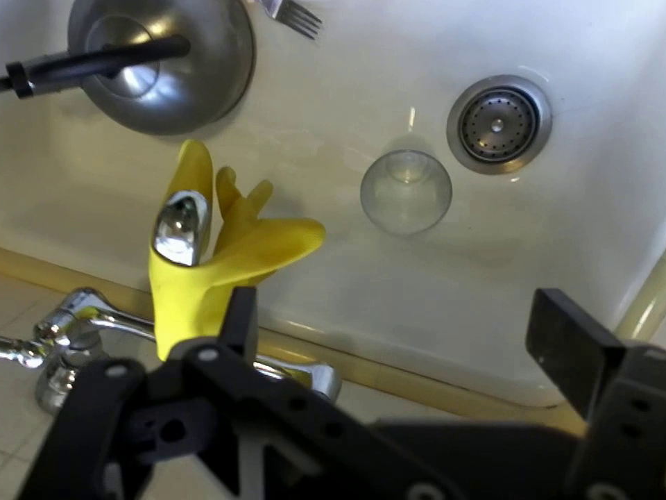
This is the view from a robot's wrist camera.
Seen from the camera, the black-handled steel kettle at (194, 89) lies at a depth of 53.0cm.
The range from the camera to the limp bright-yellow rubber glove at (237, 257) is 33.0cm.
Between the spot at pixel (476, 150) and the shiny silver metal faucet at (181, 231), the one that lies farther from the camera is the spot at pixel (476, 150).
The z-distance from the camera to the spot at pixel (517, 322) is 58.9cm.
Of the spot at pixel (121, 128) and the spot at pixel (411, 230), the one with the larger depth is the spot at pixel (121, 128).
